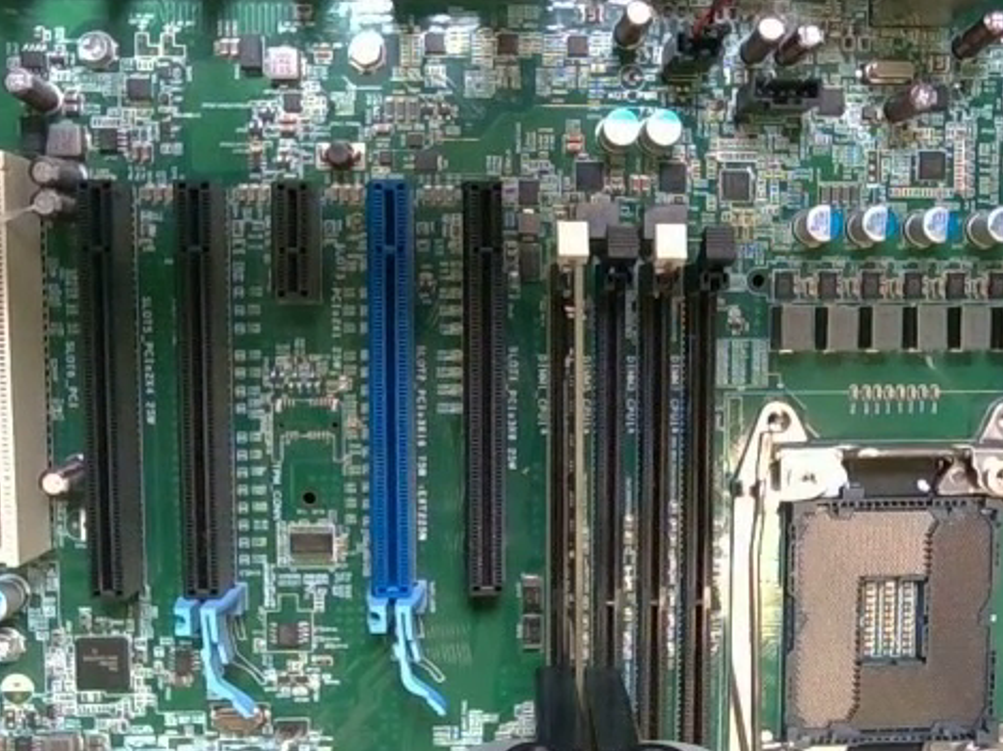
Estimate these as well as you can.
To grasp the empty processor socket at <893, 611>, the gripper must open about 4.9 cm.
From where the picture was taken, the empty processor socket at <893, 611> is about 19.9 cm away.
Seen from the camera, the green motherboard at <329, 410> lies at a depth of 19.2 cm.
